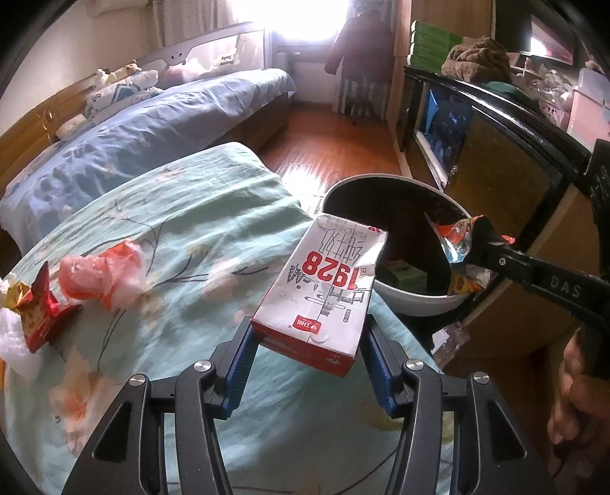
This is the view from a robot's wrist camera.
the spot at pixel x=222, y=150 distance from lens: 309 mm
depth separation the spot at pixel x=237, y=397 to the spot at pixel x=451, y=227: 90 mm
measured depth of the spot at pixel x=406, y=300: 176 mm
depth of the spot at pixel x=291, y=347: 97 mm
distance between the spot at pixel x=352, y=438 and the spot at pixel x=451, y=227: 166 mm
